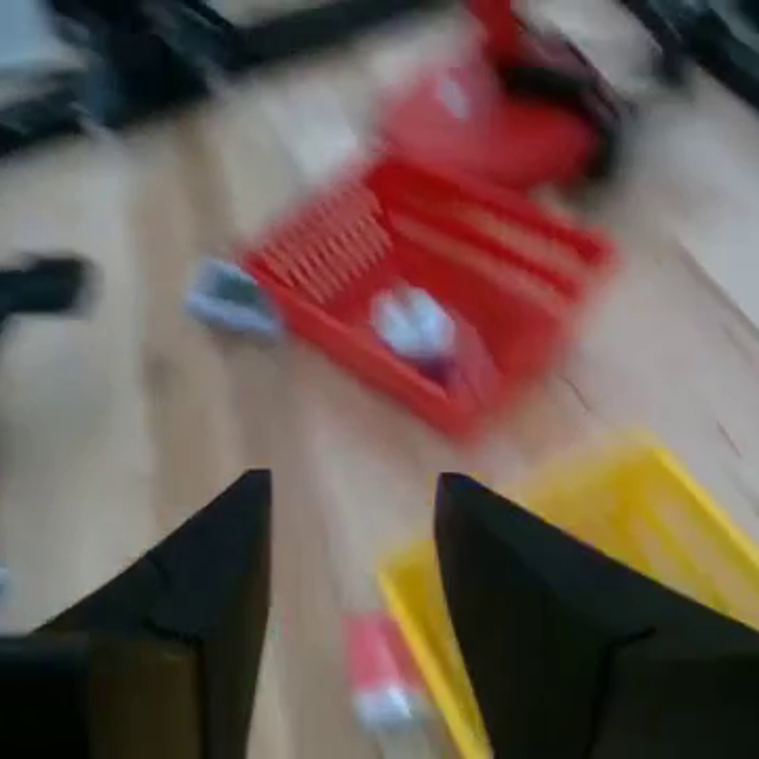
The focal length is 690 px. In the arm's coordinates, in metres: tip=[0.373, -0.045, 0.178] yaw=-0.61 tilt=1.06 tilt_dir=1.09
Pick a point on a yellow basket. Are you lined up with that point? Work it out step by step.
Yellow basket: at (620, 498)
Where the gripper would land, going straight down: (431, 749)
Error right in the picture ≈ 0.084 m
Error up in the picture ≈ 0.076 m
Picture right, in the arm's axes = (cos(yaw), sin(yaw)) = (cos(-0.61), sin(-0.61)) = (0.820, -0.573)
Picture up, in the arm's axes = (-sin(yaw), cos(yaw)) = (0.573, 0.820)
Move = error right × picture right + error up × picture up = 0.084 × (0.820, -0.573) + 0.076 × (0.573, 0.820) = (0.112, 0.014) m
New position = tip + move = (0.373, -0.045) + (0.112, 0.014) = (0.485, -0.031) m
Length of the move = √(0.112² + 0.014²) = 0.113 m
Lined up (within 0.02 m)? 0.113 ≥ 0.02, so no
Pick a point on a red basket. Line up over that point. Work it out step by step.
Red basket: at (410, 224)
Where the gripper would land, going straight down: (431, 749)
Error right in the picture ≈ 0.023 m (measured in the arm's xy plane; from this camera angle, the point appears left of the landing spot)
Error up in the picture ≈ 0.271 m
Picture right, in the arm's axes = (cos(yaw), sin(yaw)) = (cos(-0.61), sin(-0.61)) = (0.820, -0.573)
Picture up, in the arm's axes = (-sin(yaw), cos(yaw)) = (0.573, 0.820)
Move = error right × picture right + error up × picture up = 0.023 × (0.820, -0.573) + 0.271 × (0.573, 0.820) = (0.174, 0.209) m
New position = tip + move = (0.373, -0.045) + (0.174, 0.209) = (0.547, 0.164) m
Length of the move = √(0.174² + 0.209²) = 0.272 m
Lined up before moving (within 0.02 m)? 0.272 ≥ 0.02, so no
